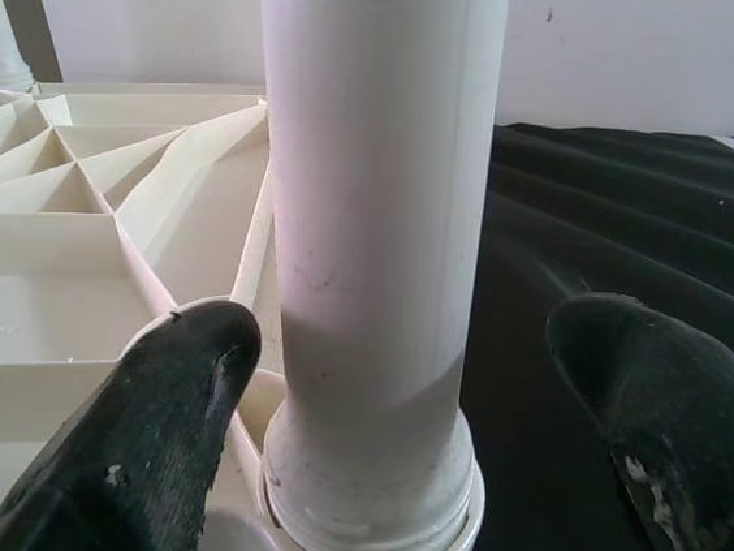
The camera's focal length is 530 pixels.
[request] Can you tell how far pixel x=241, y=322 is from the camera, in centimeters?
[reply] Its depth is about 9.0 centimeters.
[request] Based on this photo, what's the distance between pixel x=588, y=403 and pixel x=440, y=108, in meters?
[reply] Close to 0.055 meters.
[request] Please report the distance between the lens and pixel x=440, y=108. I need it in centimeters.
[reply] The depth is 6.6 centimeters.
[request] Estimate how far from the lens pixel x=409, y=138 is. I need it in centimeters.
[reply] Looks like 6.8 centimeters.
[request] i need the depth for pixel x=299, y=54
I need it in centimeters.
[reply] Roughly 6.9 centimeters.
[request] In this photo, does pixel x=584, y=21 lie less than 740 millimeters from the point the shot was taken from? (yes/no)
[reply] Yes
